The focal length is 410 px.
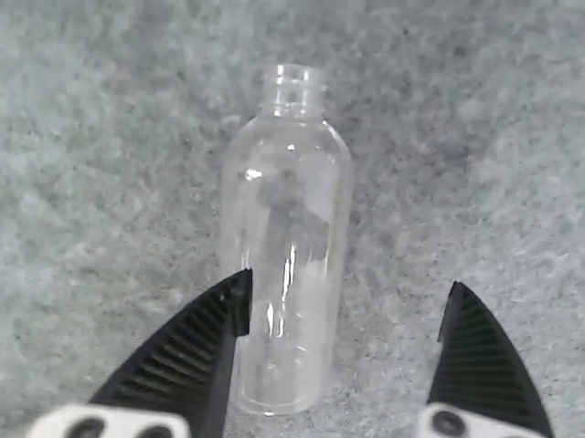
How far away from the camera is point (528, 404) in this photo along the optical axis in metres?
0.078

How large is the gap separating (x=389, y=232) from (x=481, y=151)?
0.045 meters

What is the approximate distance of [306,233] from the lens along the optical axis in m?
0.150

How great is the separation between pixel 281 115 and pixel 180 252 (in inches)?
2.59

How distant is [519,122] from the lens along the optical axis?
15.0 cm

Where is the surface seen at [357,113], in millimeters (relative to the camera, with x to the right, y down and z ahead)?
(21, -38, 148)

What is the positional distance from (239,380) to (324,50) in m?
0.138

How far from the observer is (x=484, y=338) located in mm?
98

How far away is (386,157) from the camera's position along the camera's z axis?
153mm

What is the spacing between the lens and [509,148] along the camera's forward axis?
0.501 feet

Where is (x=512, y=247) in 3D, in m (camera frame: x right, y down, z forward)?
(0.084, 0.011, 0.165)

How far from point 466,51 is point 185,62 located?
0.097 m

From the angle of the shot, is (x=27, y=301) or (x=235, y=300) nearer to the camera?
(x=235, y=300)

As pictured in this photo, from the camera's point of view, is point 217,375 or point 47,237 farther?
point 47,237

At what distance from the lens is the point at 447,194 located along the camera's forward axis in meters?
0.158

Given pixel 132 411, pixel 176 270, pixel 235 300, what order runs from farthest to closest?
1. pixel 176 270
2. pixel 235 300
3. pixel 132 411

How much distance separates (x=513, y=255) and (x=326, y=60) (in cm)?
10.6

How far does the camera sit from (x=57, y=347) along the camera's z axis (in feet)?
0.566

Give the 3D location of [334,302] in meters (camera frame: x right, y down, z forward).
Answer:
(0.014, 0.034, 0.170)

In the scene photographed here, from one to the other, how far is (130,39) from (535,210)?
0.160m

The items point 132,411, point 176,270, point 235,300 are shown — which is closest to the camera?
point 132,411

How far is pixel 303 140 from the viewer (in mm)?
148

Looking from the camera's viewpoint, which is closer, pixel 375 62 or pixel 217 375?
pixel 217 375
